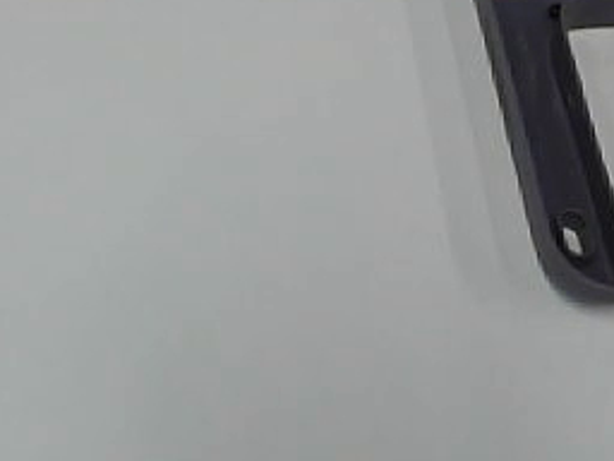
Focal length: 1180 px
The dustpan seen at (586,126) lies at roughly 43.4 cm from the camera.
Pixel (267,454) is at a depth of 38.0 cm.
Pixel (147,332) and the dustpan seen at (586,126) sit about 17.4 cm from each other.
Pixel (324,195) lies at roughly 43.0 cm from the camera.
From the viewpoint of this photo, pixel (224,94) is 45.4 cm away.
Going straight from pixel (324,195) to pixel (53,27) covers 13.5 cm.
